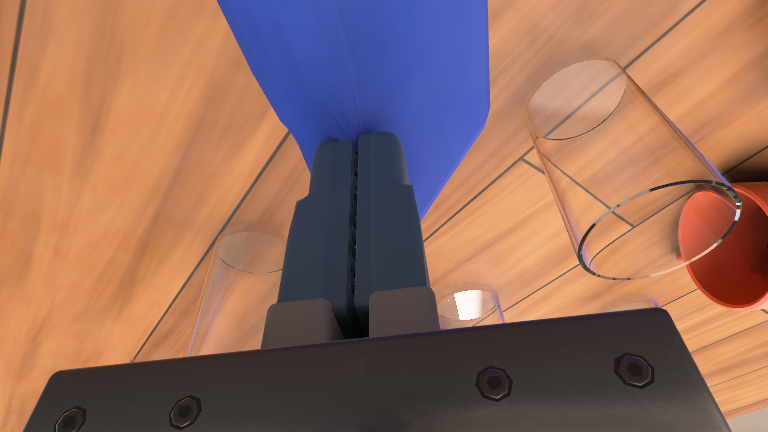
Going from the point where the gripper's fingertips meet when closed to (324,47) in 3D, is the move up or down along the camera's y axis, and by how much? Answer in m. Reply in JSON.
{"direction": "up", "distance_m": 0.028}

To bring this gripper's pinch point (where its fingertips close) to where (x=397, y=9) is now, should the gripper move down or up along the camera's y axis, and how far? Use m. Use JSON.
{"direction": "up", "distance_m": 0.042}

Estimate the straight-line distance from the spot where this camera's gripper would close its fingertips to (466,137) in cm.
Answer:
5.8

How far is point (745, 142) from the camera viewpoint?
31.3 cm

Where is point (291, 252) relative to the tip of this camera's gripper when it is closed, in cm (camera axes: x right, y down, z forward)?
(-1.4, 1.5, -3.9)

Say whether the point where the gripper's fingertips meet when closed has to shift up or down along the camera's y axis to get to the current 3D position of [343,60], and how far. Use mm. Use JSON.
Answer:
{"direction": "up", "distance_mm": 26}

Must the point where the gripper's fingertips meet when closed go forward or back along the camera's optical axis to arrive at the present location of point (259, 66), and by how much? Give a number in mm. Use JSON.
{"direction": "back", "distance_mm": 27}

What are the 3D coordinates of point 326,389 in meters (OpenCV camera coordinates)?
(-0.008, 0.024, 0.064)

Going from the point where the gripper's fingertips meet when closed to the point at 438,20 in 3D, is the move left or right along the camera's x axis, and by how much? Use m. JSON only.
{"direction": "right", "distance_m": 0.019}

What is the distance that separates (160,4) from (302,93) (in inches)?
6.55

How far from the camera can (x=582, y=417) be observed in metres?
0.06

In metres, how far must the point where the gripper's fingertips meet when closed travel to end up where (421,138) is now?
0.03

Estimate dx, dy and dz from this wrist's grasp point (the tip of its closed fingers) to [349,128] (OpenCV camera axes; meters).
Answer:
(-0.004, -0.014, -0.017)

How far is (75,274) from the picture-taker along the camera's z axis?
14.69 inches

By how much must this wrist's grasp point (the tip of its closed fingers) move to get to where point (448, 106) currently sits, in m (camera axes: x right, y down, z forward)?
(0.025, -0.028, 0.019)

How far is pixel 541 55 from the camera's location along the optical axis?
25.5 cm

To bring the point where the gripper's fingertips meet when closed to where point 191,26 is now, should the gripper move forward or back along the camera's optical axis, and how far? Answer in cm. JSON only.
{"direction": "forward", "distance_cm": 10.1}

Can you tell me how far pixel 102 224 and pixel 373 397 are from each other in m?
0.34

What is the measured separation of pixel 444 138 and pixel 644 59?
0.584 feet

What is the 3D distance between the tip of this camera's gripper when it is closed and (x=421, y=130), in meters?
0.03
